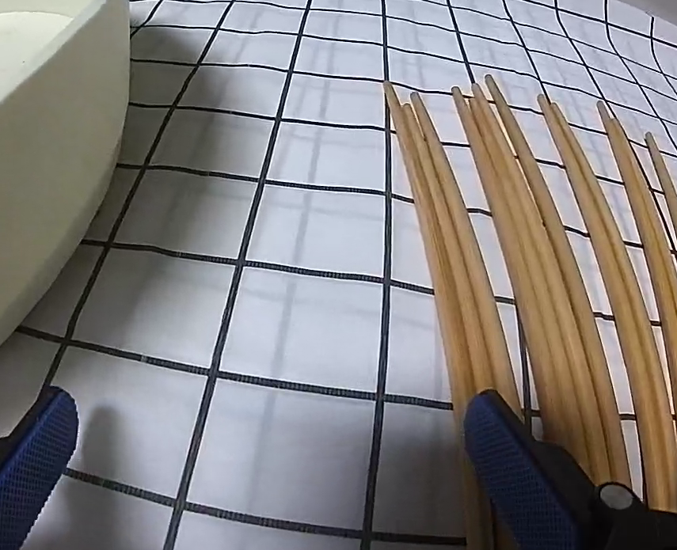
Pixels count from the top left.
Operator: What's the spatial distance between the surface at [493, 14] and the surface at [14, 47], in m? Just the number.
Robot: 0.302
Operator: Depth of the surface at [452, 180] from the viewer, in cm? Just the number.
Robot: 18.6
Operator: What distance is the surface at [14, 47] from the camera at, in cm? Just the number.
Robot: 18.1
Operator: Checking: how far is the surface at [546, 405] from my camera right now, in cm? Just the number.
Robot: 13.6
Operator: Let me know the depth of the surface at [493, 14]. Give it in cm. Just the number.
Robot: 29.5
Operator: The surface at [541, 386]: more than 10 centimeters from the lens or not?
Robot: yes
